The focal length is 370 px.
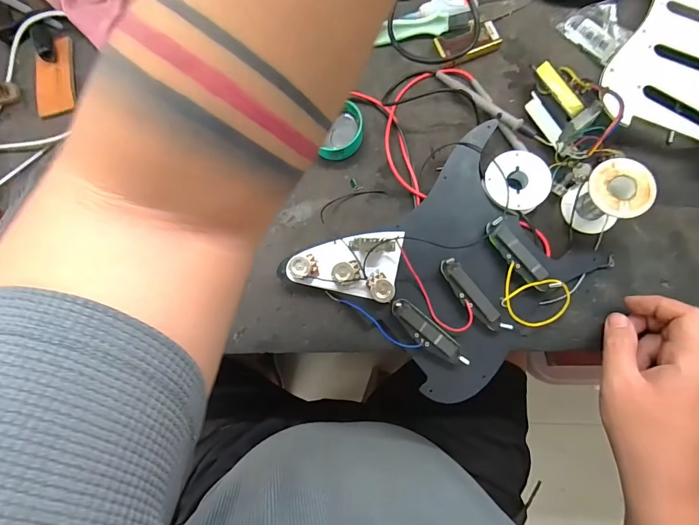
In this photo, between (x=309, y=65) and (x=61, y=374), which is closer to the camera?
(x=61, y=374)

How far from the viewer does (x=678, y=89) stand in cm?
36.1

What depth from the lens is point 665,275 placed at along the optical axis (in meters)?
0.353

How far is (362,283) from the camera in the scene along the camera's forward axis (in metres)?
0.364

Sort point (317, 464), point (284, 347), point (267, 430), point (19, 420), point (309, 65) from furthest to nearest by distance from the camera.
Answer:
point (267, 430) > point (284, 347) > point (317, 464) > point (309, 65) > point (19, 420)

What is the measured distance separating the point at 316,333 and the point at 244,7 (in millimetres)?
299

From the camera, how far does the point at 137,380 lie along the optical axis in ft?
0.391

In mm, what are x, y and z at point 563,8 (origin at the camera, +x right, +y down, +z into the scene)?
(245, -291, 418)

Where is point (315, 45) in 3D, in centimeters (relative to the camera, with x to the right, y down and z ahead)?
(-1.3, -8.3, 14.0)

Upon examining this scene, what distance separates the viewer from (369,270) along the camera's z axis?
1.188 ft

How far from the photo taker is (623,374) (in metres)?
0.301

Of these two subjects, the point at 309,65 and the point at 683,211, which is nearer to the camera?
the point at 309,65

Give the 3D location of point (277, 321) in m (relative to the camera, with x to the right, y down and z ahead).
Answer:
(-0.076, 0.062, 0.383)

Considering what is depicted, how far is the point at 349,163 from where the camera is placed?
411 mm

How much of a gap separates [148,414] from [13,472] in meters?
0.033

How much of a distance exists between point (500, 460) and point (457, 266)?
30.3 centimetres

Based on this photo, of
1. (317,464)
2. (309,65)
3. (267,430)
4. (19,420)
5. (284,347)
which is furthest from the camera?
(267,430)

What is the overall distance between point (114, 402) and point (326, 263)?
0.267 metres

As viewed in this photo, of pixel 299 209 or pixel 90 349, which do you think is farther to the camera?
pixel 299 209

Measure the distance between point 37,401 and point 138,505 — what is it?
0.045 meters

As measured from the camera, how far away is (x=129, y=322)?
0.123 m

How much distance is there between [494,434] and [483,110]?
1.339 ft

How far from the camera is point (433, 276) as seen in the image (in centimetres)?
36.8
